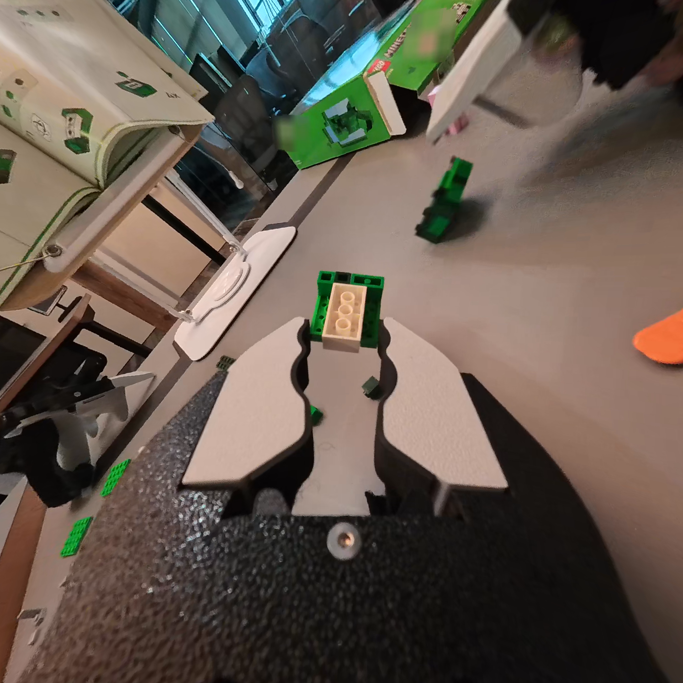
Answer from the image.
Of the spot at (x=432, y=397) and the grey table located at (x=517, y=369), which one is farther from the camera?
The grey table located at (x=517, y=369).
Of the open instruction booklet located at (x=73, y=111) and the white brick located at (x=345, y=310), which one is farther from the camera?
The open instruction booklet.
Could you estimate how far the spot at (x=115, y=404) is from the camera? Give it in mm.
379 mm.
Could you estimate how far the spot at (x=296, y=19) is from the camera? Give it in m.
2.743 m.
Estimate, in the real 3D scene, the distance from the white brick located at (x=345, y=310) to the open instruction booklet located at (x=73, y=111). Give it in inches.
13.0 in.
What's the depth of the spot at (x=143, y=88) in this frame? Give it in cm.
30.8 cm.
